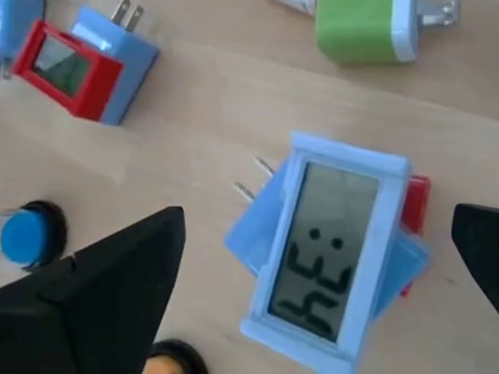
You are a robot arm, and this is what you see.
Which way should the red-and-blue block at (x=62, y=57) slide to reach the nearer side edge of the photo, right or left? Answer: Left
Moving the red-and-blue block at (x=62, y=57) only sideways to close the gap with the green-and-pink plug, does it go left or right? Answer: Right
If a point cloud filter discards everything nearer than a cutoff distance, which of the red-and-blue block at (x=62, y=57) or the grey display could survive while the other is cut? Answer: The red-and-blue block
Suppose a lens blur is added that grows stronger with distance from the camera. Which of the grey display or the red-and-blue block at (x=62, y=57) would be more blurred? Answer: The red-and-blue block
